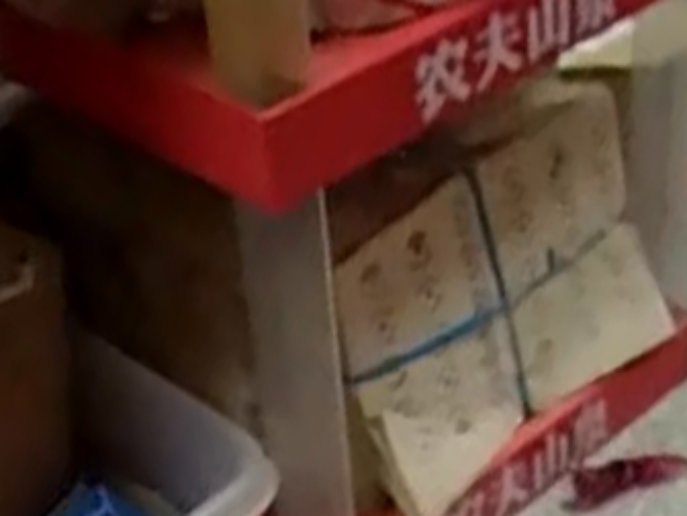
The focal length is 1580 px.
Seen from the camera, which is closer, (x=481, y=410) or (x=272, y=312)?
(x=272, y=312)

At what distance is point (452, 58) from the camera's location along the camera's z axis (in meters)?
1.036

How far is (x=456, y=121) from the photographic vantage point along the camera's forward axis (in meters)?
1.252

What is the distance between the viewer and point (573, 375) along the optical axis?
1.339 m

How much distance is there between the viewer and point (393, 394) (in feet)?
3.928

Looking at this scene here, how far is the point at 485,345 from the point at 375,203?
16.2 cm

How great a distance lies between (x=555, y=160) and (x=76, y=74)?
41.6cm

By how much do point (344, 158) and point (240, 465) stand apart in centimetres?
25.4

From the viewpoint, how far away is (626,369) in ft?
4.523

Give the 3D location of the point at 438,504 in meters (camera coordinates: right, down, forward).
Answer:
(0.075, 0.195, 1.253)

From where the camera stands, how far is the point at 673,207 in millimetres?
1357

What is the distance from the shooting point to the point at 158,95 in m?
0.990

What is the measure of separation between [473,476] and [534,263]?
17.9cm

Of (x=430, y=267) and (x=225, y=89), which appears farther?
(x=430, y=267)

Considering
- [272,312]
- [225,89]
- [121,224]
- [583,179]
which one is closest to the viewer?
[225,89]

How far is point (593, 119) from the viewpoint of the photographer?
128.4cm

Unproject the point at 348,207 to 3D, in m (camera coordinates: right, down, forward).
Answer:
(0.004, -0.037, 1.178)

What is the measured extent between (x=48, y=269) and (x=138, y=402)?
0.122 meters

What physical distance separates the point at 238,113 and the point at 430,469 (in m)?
0.407

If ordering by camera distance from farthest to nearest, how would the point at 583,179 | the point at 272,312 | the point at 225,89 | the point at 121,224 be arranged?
the point at 583,179 → the point at 121,224 → the point at 272,312 → the point at 225,89

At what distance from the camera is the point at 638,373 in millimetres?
1400

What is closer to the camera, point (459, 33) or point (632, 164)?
point (459, 33)

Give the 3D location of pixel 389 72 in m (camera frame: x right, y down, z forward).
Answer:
(0.030, -0.119, 1.014)
